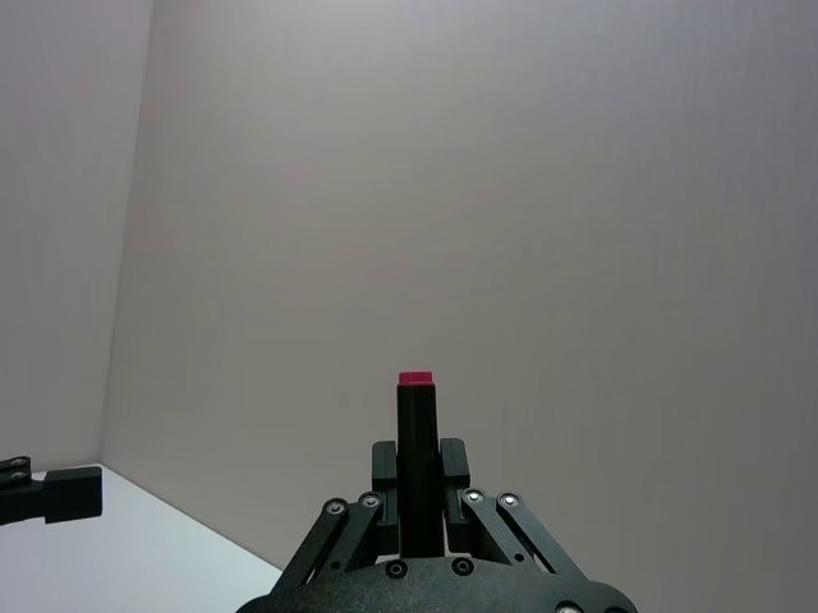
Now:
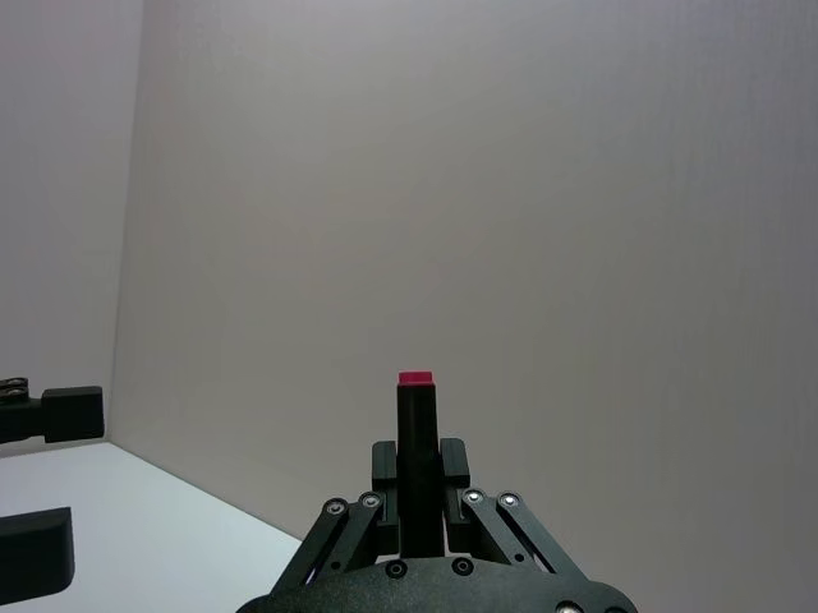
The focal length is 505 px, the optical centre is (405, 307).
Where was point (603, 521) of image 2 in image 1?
[587, 571]
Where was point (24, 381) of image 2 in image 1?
[27, 460]
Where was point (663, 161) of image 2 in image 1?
[649, 223]
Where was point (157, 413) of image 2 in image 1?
[152, 439]
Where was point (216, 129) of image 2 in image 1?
[216, 162]
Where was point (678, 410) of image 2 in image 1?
[660, 466]
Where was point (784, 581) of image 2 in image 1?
out of view
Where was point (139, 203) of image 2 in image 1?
[139, 229]
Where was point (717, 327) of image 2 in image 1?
[698, 387]
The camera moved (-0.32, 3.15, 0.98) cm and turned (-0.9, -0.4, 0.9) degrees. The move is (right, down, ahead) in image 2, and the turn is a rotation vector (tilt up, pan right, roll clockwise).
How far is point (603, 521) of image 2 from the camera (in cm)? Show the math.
In image 1: (587, 571)
Lens distortion: small
Without the rotation = (587, 571) rotated by (0.9, 0.4, -0.9) degrees = (594, 559)
Disparity in y = 559 - 521 = 38 px
Pixels from centre = 559 - 307 = 252 px
Depth = (focal length * move down - pixels from centre * move ahead) / disparity = (505 * 3.15 - 252 * 0.98) / 38 = (1590.75 - 246.96) / 38 = 1343.79 / 38 = 35.4 cm
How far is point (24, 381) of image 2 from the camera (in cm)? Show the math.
In image 1: (27, 460)
Lens distortion: small
Without the rotation = (27, 460) rotated by (0.9, 0.4, -0.9) degrees = (37, 456)
Disparity in y = 456 - 381 = 75 px
Pixels from centre = 456 - 307 = 149 px
Depth = (focal length * move down - pixels from centre * move ahead) / disparity = (505 * 3.15 - 149 * 0.98) / 75 = (1590.75 - 146.02) / 75 = 1444.73 / 75 = 19.3 cm
